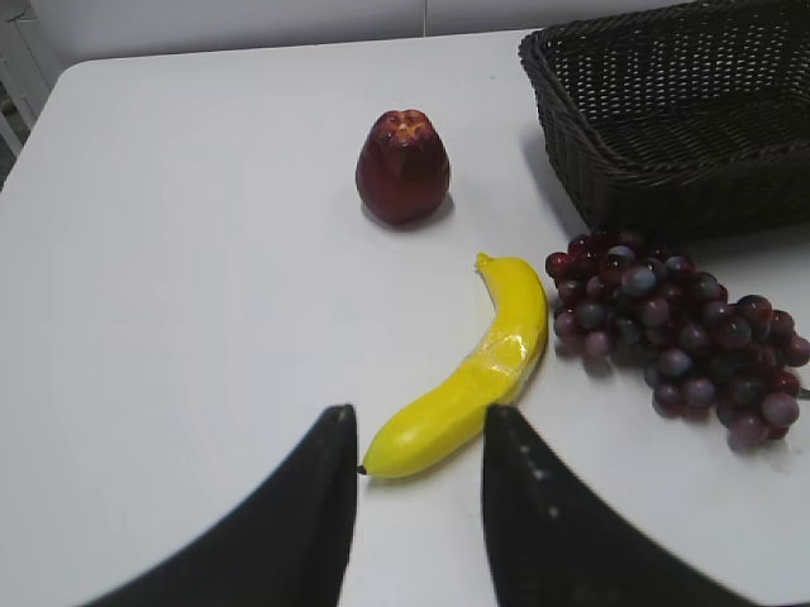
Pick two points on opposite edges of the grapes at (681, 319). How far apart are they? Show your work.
True size ≈ 7.6 cm
Edges: (648, 383), (707, 271)
Size in pixels = √((707 − 648)² + (383 − 271)²) = 127 px
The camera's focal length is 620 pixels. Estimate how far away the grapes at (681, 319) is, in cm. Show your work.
Distance from the camera = focal length × true size ÷ size in pixels = 620 × 7.6 ÷ 127 = 37.1 cm
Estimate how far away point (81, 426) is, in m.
0.387
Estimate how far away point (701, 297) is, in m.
0.356
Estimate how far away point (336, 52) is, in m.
0.670
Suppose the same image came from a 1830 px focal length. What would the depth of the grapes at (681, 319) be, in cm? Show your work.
Distance from the camera = focal length × true size ÷ size in pixels = 1830 × 7.6 ÷ 127 = 109.5 cm
